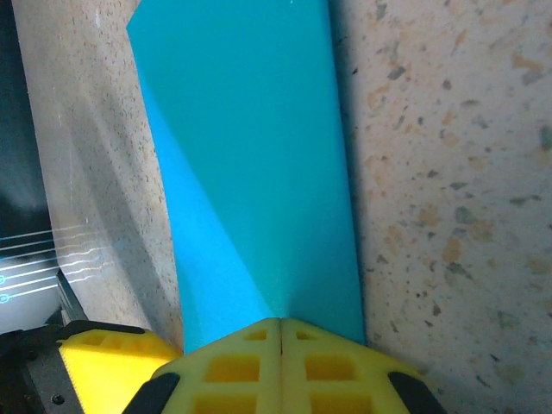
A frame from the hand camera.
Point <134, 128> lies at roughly 0.174 m from the camera.
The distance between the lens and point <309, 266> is 0.084 m.
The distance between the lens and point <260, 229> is 0.096 m.
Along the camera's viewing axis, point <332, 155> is 0.072 m out.
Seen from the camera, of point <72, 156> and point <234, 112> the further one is point <72, 156>.
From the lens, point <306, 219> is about 0.081 m away.
